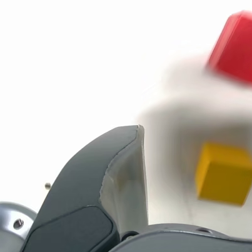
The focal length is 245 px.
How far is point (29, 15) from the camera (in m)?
0.206
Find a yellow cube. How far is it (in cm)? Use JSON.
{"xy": [226, 173], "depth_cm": 20.1}
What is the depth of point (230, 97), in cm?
21.4
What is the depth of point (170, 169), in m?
0.252
